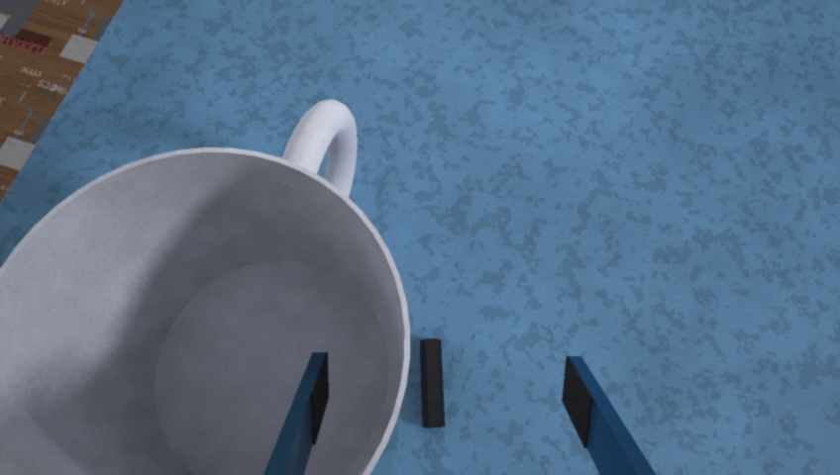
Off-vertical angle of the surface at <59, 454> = 2°
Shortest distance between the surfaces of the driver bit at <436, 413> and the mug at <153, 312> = 1.0 centimeters
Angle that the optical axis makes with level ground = 72°
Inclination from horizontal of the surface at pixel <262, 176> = 89°
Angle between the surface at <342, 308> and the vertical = 90°
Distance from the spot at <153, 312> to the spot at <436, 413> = 10.1 centimeters
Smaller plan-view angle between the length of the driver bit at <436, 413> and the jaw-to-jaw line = 87°
